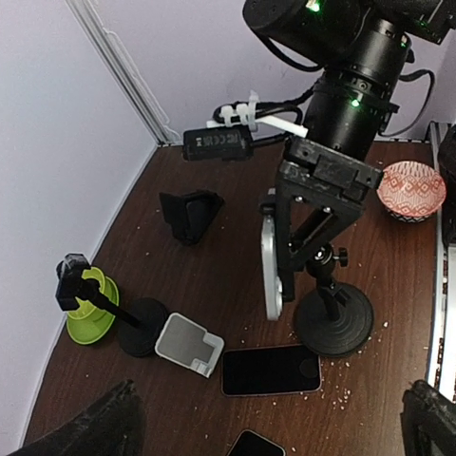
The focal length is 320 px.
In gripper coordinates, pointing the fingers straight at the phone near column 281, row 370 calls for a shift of 13 mm right and 263 mm down.
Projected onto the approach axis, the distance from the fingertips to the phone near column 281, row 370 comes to 252 mm.
